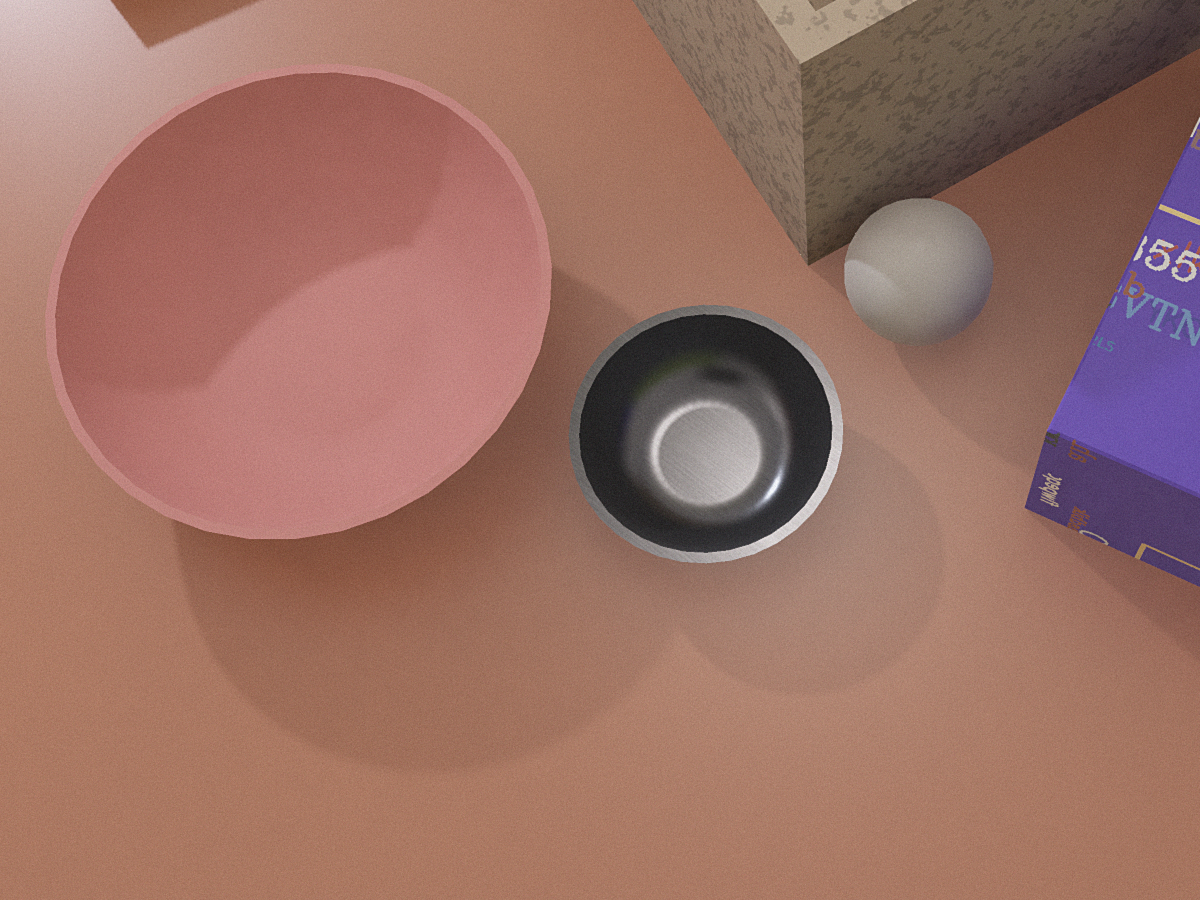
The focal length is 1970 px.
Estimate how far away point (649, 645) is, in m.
0.56
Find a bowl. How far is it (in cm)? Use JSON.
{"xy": [705, 433], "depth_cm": 58.0}
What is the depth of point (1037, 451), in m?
0.57
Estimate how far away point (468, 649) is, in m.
0.57
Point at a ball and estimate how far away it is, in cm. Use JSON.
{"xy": [918, 272], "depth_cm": 55.0}
